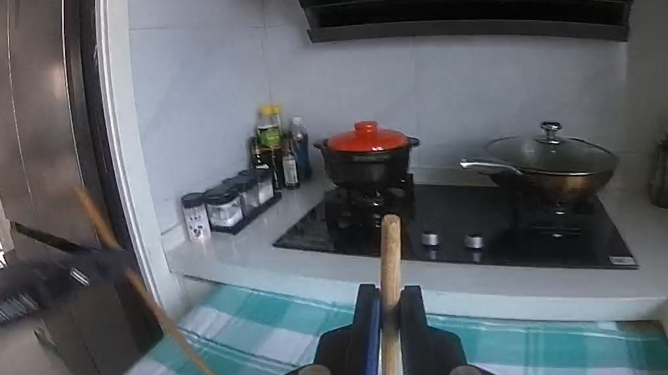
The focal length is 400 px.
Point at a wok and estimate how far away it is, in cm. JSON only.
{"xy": [560, 168], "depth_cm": 75.3}
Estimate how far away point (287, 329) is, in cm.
66.4
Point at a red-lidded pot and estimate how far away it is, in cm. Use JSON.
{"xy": [370, 157], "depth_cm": 89.2}
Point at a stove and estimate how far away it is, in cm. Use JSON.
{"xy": [575, 227], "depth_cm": 80.8}
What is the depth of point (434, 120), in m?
1.17
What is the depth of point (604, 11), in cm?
85.2
